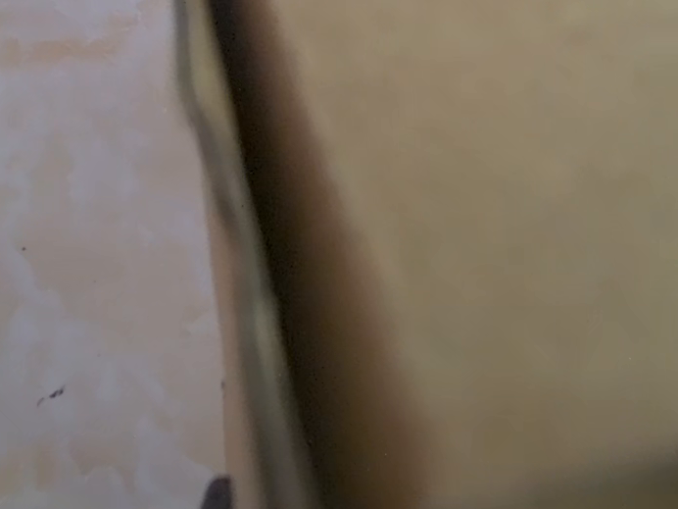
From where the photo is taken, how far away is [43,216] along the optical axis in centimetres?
22.5

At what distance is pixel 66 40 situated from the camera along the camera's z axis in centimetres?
24.7

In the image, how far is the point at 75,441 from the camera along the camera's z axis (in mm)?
214

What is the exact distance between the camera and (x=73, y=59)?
0.246 metres

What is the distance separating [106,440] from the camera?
0.717 feet

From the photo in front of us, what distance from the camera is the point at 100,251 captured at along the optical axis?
232 mm

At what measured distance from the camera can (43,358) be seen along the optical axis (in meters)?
0.214
